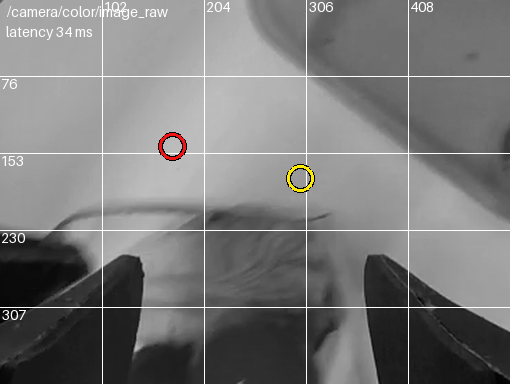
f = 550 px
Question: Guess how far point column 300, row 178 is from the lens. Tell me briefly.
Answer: Roughly 490 millimeters.

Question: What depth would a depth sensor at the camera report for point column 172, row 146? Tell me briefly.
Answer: About 537 millimeters.

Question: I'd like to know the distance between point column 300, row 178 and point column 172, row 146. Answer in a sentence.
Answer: My estimate is 134 millimeters.

